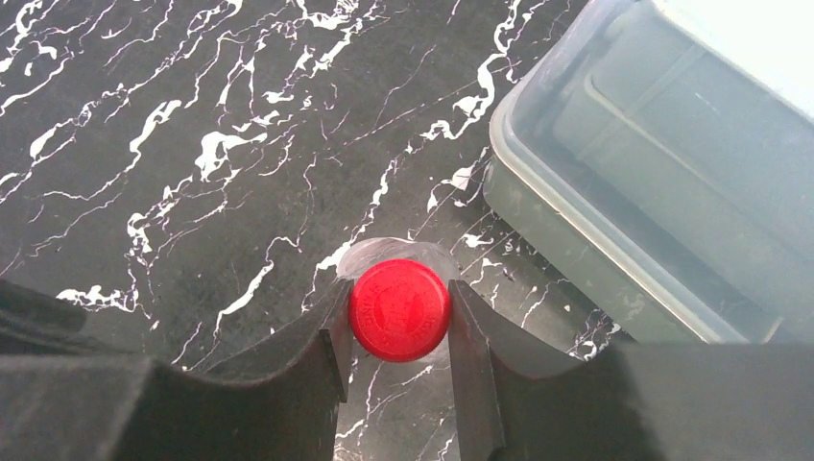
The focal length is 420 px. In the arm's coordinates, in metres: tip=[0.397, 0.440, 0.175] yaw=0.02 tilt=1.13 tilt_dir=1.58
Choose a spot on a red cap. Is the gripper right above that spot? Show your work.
Red cap: pixel (399, 297)
Going straight down, the gripper lands at: (402, 287)
Offset right in the picture ~ -0.001 m
Offset up in the picture ~ -0.005 m
Picture right, in the arm's axes = (cos(yaw), sin(yaw)) = (cos(0.02), sin(0.02)) = (1.000, 0.020)
Picture up, in the arm's axes = (-sin(yaw), cos(yaw)) = (-0.020, 1.000)
Move = offset right * picture right + offset up * picture up = -0.001 * (1.000, 0.020) + (-0.005) * (-0.020, 1.000) = (-0.001, -0.005) m
New position = tip + move = (0.397, 0.440) + (-0.001, -0.005) = (0.396, 0.435) m
Length of the move = sqrt((-0.001)**2 + (-0.005)**2) = 0.005 m
Lined up (within 0.02 m)? 0.005 < 0.02, so yes
